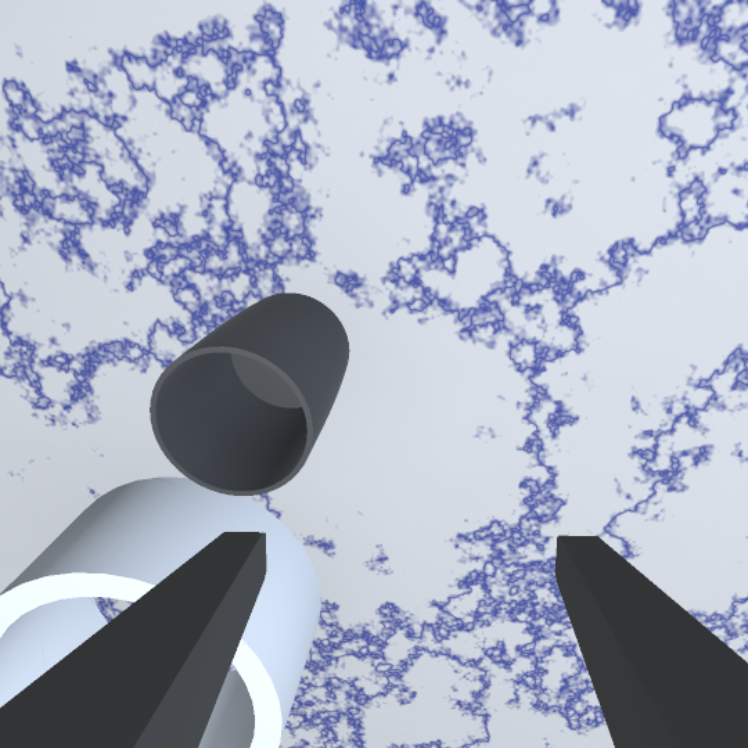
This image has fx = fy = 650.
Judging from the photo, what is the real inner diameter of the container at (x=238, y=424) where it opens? Approx. 1.3 in.
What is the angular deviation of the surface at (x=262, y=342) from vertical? Approx. 0°.
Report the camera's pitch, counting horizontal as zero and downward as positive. Approx. 67°.
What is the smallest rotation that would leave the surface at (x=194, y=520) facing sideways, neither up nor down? Approx. 0°.
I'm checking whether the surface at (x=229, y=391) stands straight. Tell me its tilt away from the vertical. Approx. 3°.
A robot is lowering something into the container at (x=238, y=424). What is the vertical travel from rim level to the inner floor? Approx. 1.7 in.
